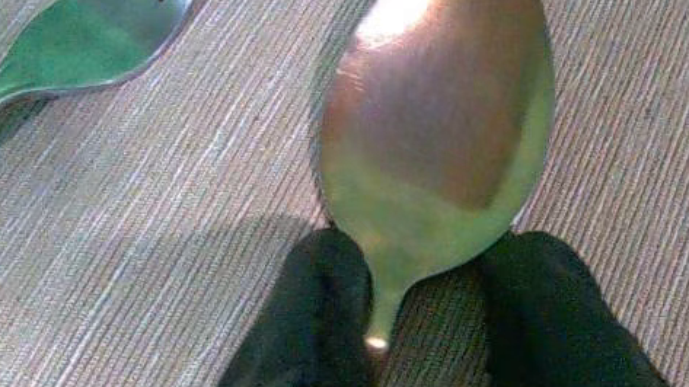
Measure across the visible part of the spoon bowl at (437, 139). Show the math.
Actual size ≈ 4.1 cm
Opposite edges: (322, 139), (546, 139)
Apparent size = 546 - 322 = 224 px
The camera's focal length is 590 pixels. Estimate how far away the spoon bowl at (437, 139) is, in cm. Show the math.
Depth = focal length * actual size / apparent size = 590 * 4.1 / 224 = 10.8 cm
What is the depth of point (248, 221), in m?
0.102
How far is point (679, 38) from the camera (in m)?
0.113
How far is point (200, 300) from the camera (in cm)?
9.8
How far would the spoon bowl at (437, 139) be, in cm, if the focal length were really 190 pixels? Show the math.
Depth = focal length * actual size / apparent size = 190 * 4.1 / 224 = 3.5 cm
